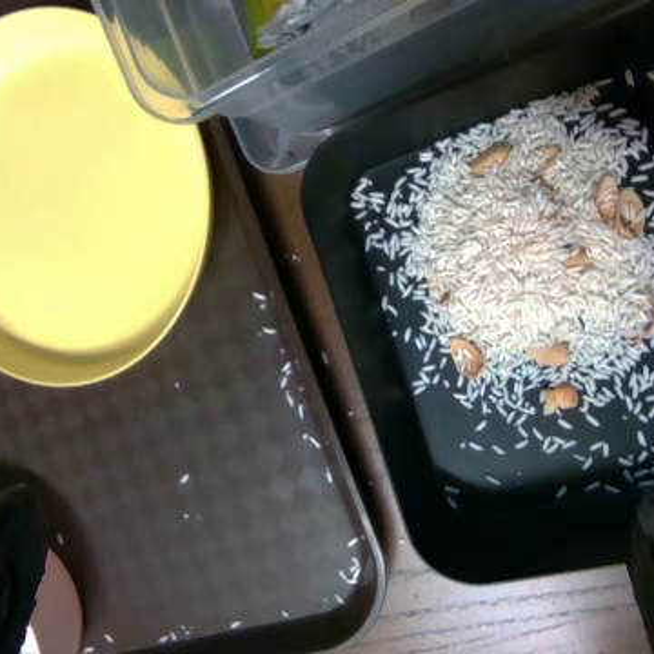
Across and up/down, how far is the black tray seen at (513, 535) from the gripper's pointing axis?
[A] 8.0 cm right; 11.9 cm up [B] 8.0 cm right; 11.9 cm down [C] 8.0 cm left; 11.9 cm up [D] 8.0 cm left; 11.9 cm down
[B] 8.0 cm right; 11.9 cm down
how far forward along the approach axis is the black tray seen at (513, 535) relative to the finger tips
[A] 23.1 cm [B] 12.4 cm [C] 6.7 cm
[B] 12.4 cm
